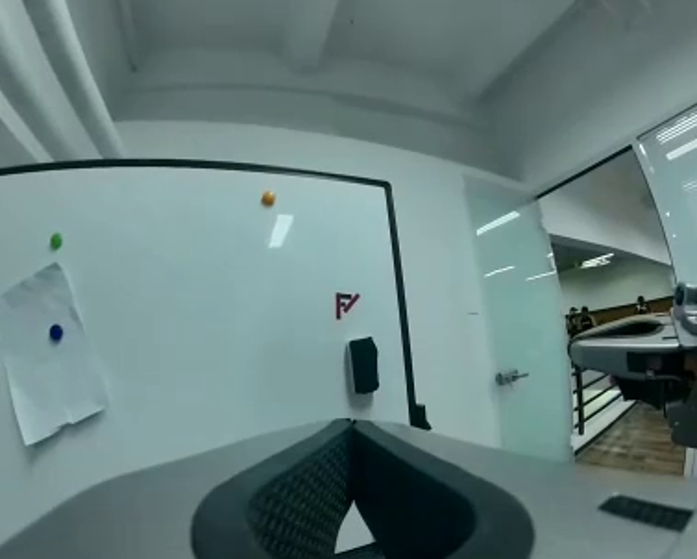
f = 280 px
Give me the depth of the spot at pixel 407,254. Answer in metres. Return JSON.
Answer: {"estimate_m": 1.57}
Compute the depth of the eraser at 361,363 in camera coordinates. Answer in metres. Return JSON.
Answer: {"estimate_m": 0.56}
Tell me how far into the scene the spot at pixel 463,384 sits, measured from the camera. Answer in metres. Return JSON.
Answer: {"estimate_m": 1.50}
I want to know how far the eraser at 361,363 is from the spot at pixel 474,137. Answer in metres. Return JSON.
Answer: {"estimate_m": 2.62}
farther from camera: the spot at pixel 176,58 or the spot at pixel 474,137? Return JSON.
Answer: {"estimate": "spot at pixel 474,137"}
